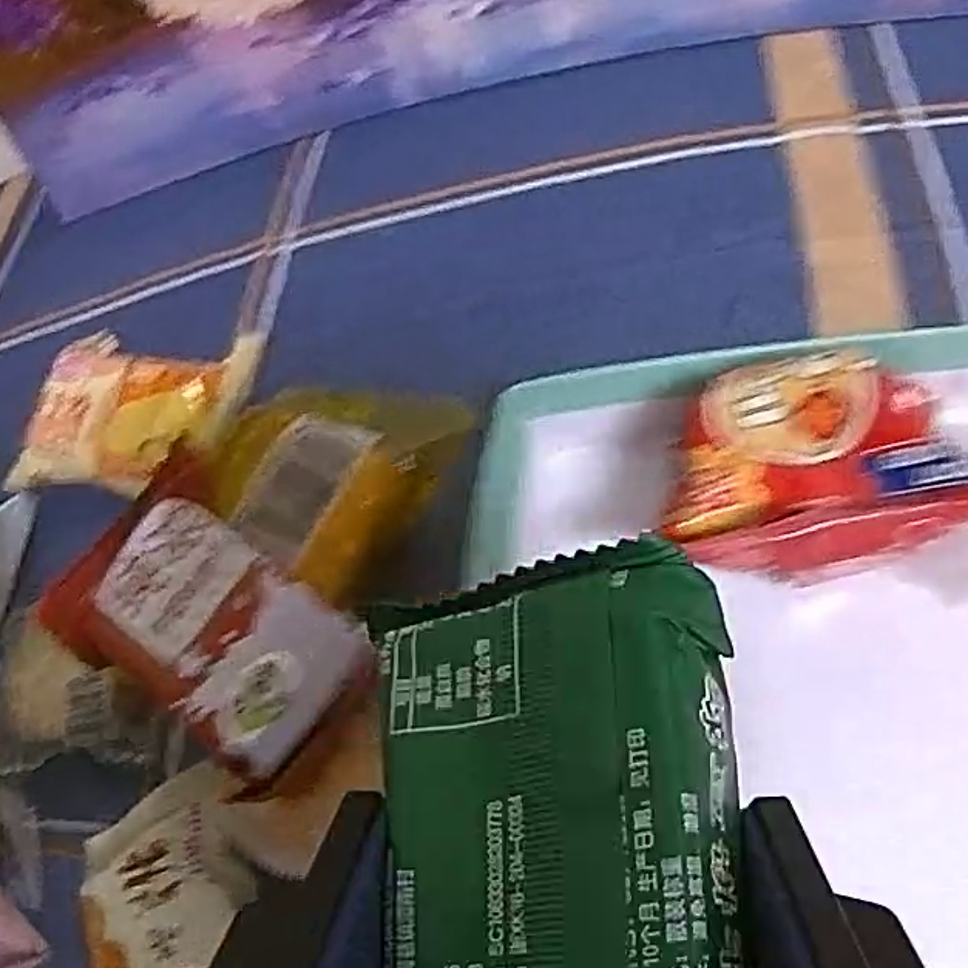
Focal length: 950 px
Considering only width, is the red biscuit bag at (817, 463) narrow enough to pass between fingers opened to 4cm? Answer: No
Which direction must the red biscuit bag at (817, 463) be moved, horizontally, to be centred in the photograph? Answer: left
